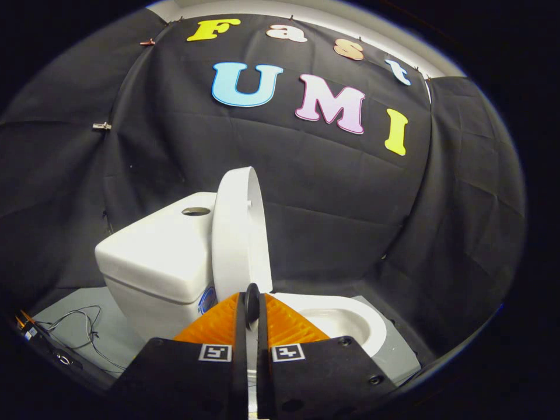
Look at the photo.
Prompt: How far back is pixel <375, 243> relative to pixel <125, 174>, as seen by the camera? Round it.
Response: 37 cm

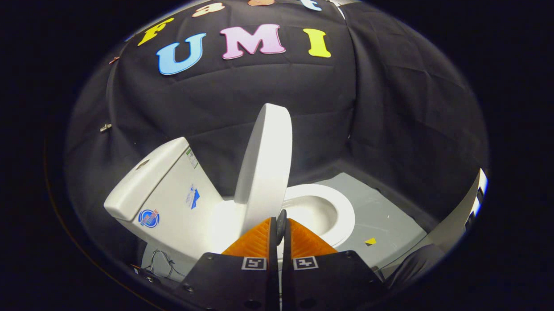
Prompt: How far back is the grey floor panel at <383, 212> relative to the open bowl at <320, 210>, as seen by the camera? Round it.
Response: 18 cm

